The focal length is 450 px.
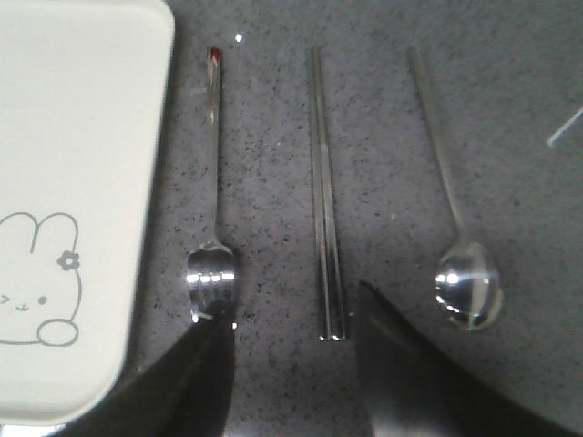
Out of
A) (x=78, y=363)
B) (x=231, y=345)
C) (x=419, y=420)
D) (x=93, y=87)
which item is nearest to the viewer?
(x=419, y=420)

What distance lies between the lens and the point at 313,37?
0.30m

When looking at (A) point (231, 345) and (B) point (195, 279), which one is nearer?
(A) point (231, 345)

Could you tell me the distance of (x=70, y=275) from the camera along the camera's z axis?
243 millimetres

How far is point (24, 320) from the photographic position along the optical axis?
23.5cm

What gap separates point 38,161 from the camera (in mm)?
266

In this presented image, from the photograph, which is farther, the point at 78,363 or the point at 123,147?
the point at 123,147

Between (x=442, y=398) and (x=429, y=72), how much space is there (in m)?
0.27

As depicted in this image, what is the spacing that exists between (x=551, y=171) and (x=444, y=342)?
0.413 ft

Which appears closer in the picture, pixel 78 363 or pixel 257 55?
pixel 78 363

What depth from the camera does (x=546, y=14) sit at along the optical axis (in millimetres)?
317

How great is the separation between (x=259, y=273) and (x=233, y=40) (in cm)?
16.0

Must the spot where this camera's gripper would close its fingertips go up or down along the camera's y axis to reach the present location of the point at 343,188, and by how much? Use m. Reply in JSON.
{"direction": "up", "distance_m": 0.044}

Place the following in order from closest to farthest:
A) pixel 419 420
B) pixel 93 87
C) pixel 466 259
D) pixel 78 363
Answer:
pixel 419 420, pixel 78 363, pixel 466 259, pixel 93 87

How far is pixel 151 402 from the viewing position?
0.232 ft

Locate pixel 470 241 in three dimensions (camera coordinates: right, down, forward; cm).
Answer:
(10.4, 1.9, 25.8)

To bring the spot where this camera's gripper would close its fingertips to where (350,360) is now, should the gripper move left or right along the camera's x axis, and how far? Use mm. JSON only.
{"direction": "right", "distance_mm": 29}

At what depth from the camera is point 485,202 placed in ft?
0.87

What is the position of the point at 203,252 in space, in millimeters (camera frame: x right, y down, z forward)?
(-47, 25, 247)

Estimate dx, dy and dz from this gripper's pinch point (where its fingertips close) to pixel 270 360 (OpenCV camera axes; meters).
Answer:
(-0.013, 0.047, 0.117)

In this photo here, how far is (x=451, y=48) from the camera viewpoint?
0.30 metres

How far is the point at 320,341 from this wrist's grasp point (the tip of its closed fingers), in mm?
128

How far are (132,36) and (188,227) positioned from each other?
13.9 cm

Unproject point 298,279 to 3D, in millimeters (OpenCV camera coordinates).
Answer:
(5, 40, 248)

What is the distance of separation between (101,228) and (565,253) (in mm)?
262

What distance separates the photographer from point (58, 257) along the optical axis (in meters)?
0.25

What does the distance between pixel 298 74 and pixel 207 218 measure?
0.372ft
